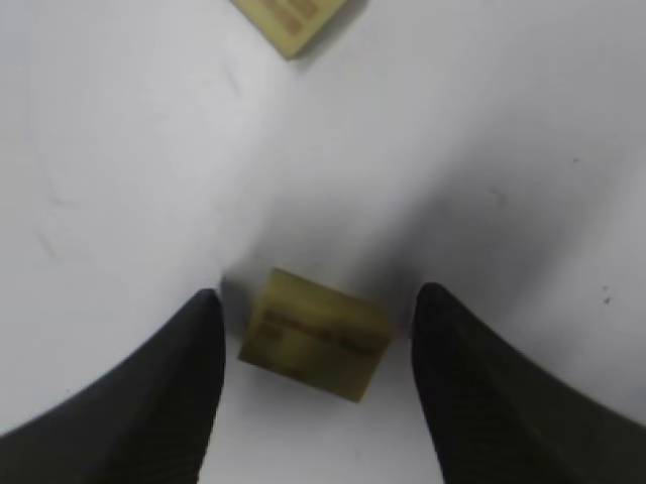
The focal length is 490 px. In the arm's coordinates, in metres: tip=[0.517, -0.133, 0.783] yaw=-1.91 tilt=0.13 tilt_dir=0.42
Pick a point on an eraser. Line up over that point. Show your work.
Eraser: pixel (315, 334)
Going straight down, the gripper lands at: (320, 327)
Gap right in the image ≈ -0.001 m
Gap up in the image ≈ 0.005 m
Image right, in the arm's axes = (cos(yaw), sin(yaw)) = (cos(-1.91), sin(-1.91)) = (-0.333, -0.943)
Image up, in the arm's axes = (-sin(yaw), cos(yaw)) = (0.943, -0.333)
Move = gap right × image right + gap up × image up = -0.001 × (-0.333, -0.943) + 0.005 × (0.943, -0.333) = (0.005, -0.001) m
Goal = tip + move = (0.517, -0.133) + (0.005, -0.001) = (0.522, -0.134) m
Length of the move = √(0.005² + (-0.001)²) = 0.005 m
Lined up already (within 0.02 m)? 0.005 < 0.02, so yes
